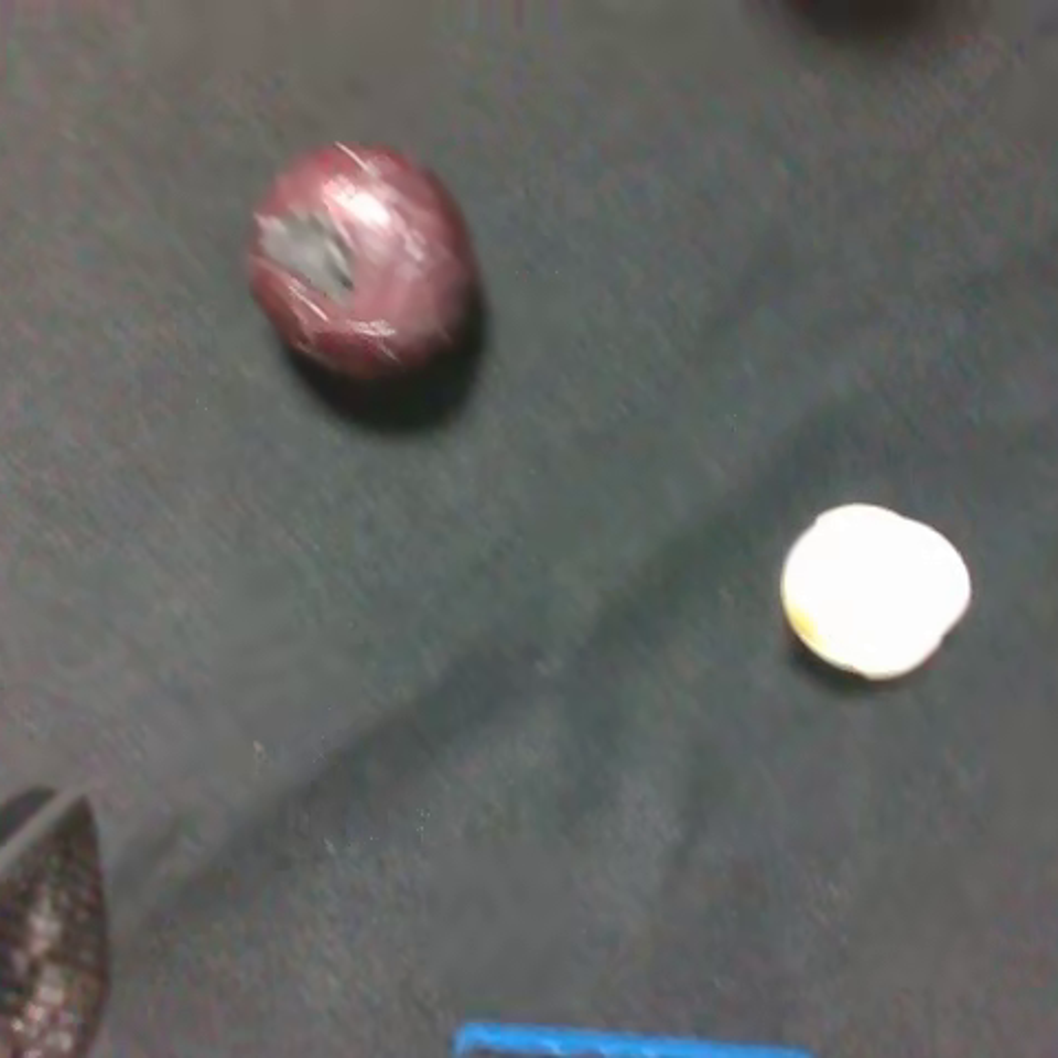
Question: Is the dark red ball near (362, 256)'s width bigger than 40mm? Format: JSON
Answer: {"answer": true}

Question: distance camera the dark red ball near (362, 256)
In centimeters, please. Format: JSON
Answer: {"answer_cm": 33.7}

